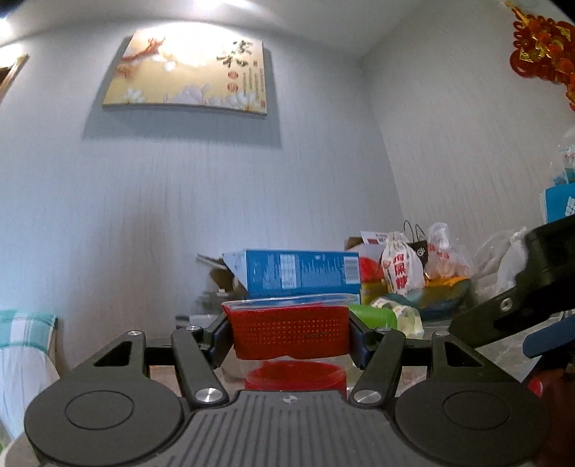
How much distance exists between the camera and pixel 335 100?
1140 mm

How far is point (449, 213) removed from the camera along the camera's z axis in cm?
84.9

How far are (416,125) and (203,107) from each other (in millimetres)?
1056

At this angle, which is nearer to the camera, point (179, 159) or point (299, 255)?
point (299, 255)

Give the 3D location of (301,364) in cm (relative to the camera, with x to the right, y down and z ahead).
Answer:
(1.0, 6.7, 11.7)

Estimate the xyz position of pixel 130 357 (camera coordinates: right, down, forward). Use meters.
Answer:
(-0.057, 0.042, 0.065)

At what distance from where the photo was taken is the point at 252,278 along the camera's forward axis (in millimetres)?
528

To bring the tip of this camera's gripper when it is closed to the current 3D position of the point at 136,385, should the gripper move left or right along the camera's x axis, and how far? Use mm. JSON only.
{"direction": "left", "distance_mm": 44}

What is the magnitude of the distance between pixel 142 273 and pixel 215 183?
39.7 cm

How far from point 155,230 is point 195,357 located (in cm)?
71.3

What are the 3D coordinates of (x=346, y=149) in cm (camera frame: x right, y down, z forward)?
(31.5, -47.9, 107.3)

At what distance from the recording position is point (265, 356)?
0.114 m

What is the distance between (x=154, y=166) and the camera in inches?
27.21

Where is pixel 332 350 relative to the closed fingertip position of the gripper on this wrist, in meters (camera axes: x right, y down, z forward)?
(0.027, 0.022, -0.016)

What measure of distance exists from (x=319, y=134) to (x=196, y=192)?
0.652 metres

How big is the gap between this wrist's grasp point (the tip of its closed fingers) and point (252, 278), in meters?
0.407

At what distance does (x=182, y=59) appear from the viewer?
2.441 feet

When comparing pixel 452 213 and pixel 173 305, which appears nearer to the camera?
pixel 173 305

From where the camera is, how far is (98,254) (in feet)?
1.850

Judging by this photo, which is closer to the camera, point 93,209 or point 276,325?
point 276,325

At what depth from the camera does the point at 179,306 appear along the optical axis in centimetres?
66.5

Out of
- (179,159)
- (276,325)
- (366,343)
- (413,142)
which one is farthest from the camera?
(413,142)

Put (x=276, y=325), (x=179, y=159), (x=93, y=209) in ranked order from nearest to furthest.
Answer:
(x=276, y=325) < (x=93, y=209) < (x=179, y=159)

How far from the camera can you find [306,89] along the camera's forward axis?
1.070 meters

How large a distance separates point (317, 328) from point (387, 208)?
113.3cm

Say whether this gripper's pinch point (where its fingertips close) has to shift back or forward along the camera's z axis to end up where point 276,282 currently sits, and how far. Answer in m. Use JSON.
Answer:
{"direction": "forward", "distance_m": 0.417}

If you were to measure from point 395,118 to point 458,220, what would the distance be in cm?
71.5
